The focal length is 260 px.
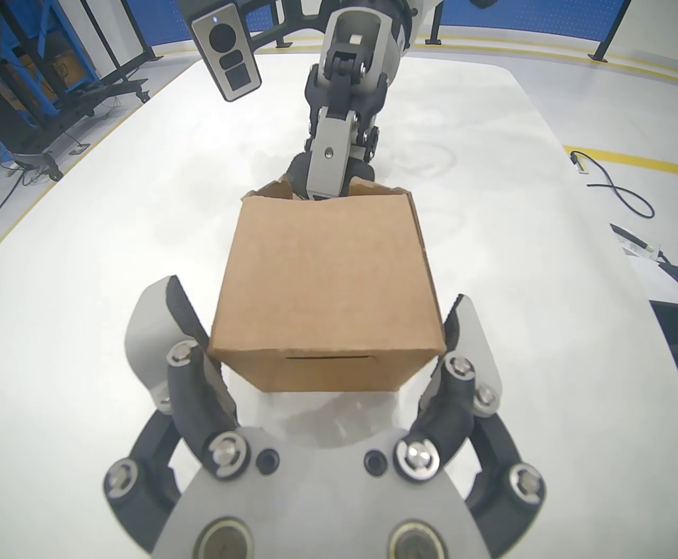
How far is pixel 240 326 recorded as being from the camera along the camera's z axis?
0.086m

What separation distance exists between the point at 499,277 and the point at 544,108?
2101 mm

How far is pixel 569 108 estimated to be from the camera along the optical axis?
1.459m

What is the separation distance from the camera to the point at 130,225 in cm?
23.5

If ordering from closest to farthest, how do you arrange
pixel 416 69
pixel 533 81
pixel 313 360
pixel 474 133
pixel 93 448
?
pixel 313 360, pixel 93 448, pixel 474 133, pixel 416 69, pixel 533 81

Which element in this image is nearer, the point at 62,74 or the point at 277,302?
the point at 277,302

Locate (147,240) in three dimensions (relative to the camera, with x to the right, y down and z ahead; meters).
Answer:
(-0.159, -0.039, 0.223)

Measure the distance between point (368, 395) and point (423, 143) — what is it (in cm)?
28.2

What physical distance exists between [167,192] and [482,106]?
1.385 ft

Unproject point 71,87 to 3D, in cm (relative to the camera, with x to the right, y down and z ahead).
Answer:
(-217.1, -169.8, 192.8)

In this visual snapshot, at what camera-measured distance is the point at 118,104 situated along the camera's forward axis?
6.630 feet

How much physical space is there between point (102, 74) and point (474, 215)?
140.98 inches

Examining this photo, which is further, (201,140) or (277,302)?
(201,140)

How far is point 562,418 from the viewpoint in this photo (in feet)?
0.442

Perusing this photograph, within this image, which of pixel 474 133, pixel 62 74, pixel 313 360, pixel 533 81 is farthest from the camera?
pixel 62 74

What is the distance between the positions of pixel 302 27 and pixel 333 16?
0.197ft

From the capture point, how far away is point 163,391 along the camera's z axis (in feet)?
0.263

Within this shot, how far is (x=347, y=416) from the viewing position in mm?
143

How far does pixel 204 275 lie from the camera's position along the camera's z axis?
200mm

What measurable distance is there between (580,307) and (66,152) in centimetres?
266.8

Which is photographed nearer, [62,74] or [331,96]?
[331,96]

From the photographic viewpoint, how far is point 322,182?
0.154 metres

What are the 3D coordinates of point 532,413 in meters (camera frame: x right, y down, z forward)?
(0.120, 0.074, 0.138)
